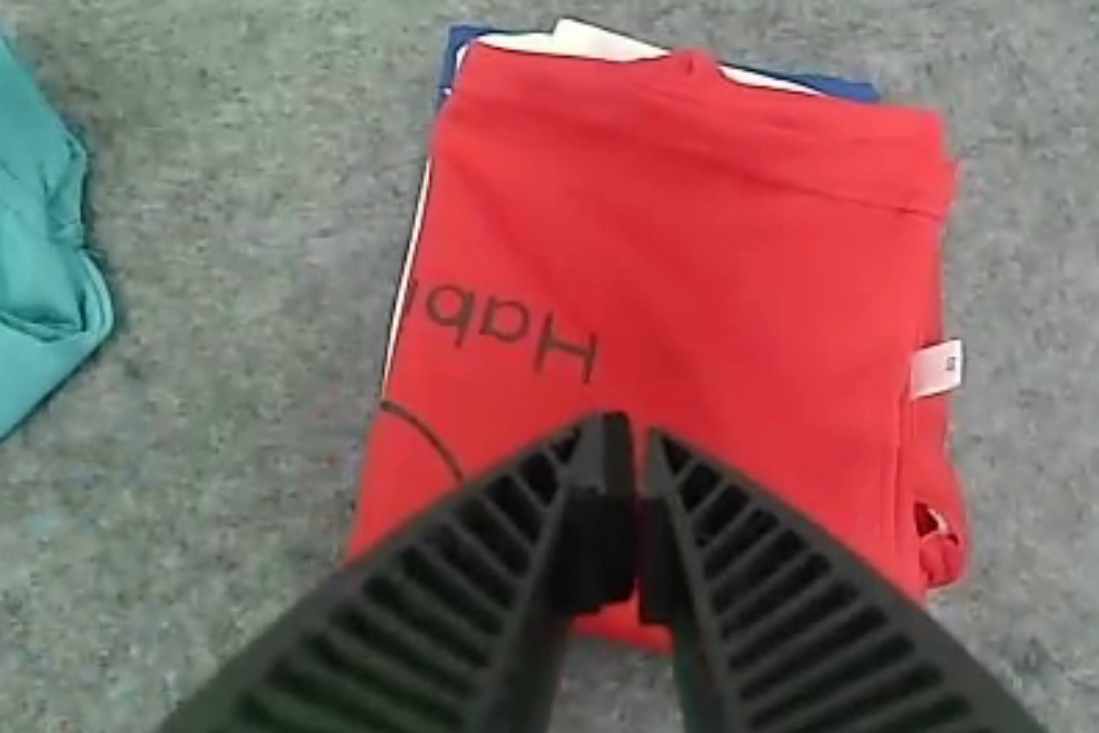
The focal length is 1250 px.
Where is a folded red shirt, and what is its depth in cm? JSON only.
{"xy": [671, 333], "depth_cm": 34.5}
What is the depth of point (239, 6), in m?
0.405
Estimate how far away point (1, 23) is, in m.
0.380
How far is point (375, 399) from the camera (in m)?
0.359
